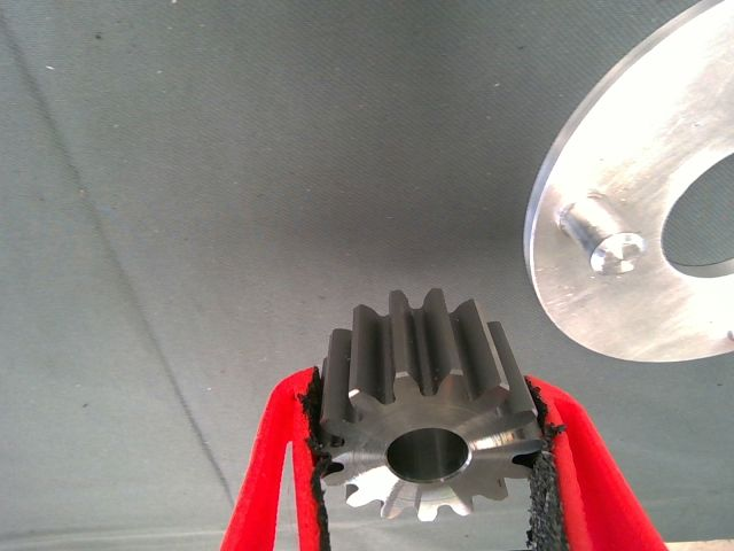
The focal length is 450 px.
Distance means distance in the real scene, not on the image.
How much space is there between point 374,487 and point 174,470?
0.593 feet

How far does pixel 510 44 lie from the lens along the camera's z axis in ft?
0.378

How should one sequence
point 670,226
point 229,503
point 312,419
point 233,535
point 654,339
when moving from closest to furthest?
point 233,535 → point 312,419 → point 670,226 → point 654,339 → point 229,503

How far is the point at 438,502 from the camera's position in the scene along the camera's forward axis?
88 millimetres

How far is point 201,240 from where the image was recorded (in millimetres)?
147

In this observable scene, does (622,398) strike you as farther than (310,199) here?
Yes

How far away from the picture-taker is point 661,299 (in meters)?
0.160

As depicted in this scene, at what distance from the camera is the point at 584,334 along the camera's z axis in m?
0.169

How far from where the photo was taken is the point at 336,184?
0.449ft

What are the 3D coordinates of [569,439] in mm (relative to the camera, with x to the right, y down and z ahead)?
(33, 27, 75)

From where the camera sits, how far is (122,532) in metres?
0.263

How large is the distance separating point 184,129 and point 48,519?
0.255m

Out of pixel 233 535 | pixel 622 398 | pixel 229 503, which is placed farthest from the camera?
pixel 229 503

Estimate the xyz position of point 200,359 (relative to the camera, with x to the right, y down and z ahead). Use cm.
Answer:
(-7.0, 3.2, 17.9)

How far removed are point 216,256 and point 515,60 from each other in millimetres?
109

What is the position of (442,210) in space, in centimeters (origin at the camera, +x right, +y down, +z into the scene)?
(2.2, -2.2, 14.3)

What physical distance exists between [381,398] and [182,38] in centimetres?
10.2

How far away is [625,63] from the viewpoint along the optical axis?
116 millimetres

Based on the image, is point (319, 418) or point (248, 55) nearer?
point (319, 418)

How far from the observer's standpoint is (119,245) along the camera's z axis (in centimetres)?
14.6

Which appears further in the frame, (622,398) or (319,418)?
(622,398)

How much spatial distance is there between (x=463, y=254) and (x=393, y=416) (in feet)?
0.287

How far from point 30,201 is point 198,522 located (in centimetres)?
20.7
